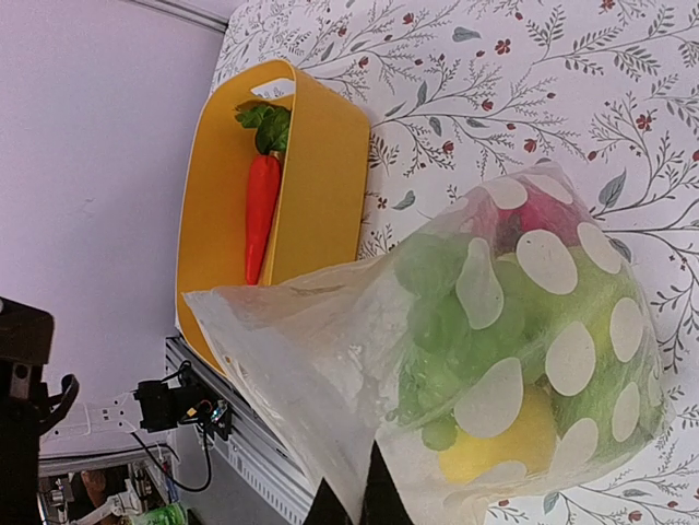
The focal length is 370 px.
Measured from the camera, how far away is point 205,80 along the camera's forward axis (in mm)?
727

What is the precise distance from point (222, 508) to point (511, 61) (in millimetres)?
843

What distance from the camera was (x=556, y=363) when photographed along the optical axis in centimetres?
15.4

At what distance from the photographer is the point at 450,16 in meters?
0.31

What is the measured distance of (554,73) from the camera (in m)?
0.25

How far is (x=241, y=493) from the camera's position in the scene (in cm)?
54.6

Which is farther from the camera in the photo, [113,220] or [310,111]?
[113,220]

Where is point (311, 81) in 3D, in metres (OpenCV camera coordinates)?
(-0.035, -0.158, 0.303)

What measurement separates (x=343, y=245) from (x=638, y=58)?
1.023ft

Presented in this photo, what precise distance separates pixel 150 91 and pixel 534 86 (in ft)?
2.35

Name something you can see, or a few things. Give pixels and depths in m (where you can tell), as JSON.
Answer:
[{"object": "zip-top bag", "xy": [492, 361]}, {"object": "orange-red carrot", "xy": [260, 213], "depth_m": 0.466}, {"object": "yellow tub", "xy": [328, 186], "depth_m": 0.325}]

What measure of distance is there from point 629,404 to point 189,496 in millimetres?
922

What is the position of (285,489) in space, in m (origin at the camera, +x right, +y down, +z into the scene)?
(-0.094, 0.328, 0.462)

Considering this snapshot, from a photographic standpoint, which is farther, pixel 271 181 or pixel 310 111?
pixel 271 181

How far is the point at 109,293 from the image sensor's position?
65.5cm

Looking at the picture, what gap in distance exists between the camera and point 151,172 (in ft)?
2.24

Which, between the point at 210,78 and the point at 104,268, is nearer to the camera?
the point at 104,268

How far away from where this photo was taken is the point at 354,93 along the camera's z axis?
399 millimetres
